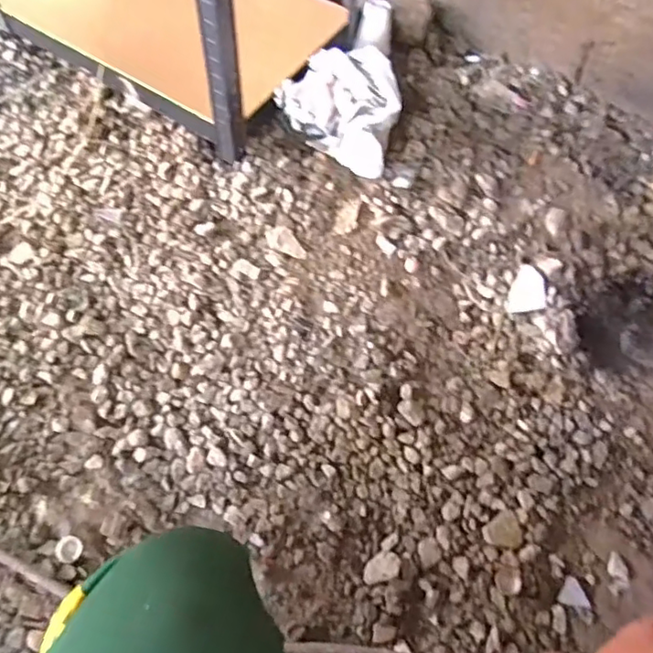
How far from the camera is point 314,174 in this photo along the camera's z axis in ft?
3.373

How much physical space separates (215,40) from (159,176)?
0.285m

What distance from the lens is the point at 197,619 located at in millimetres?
454

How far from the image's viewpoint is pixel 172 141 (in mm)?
1072

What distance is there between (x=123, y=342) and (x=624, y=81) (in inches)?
39.97

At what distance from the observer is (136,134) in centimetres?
108.6

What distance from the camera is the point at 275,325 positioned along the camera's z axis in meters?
0.914

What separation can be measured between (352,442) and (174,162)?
1.973 feet

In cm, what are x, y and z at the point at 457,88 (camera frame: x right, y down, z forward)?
(26.2, -47.5, 116.4)

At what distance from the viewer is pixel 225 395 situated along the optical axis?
85.7 cm

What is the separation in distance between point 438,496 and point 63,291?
0.661 metres

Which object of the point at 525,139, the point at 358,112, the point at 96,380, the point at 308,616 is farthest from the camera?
the point at 525,139

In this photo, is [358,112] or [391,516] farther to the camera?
[358,112]

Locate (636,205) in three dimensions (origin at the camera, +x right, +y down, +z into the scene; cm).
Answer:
(51.8, -20.3, 97.7)

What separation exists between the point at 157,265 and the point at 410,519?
22.19 inches

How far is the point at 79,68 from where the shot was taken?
117.2 cm

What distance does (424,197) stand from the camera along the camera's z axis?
1011 millimetres

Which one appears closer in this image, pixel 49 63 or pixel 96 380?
pixel 96 380

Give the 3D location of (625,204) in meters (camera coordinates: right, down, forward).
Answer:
(0.502, -0.205, 0.981)

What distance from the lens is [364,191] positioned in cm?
101.1

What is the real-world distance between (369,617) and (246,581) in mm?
285

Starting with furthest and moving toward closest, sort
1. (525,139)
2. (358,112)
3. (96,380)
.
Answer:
(525,139) → (358,112) → (96,380)

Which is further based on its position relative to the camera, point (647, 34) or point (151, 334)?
point (647, 34)
